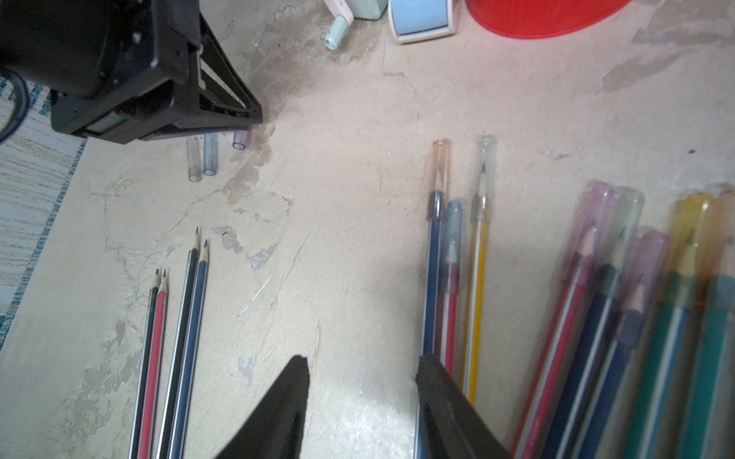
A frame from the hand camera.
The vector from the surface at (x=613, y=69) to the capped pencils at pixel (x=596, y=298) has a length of 11.7 cm.
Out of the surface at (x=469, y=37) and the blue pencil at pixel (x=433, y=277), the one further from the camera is the surface at (x=469, y=37).
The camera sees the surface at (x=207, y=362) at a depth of 19.4 cm.
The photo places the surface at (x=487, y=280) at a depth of 13.8 cm.
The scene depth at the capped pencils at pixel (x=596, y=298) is 11.5 cm.
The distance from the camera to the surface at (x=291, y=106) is 22.6 cm.
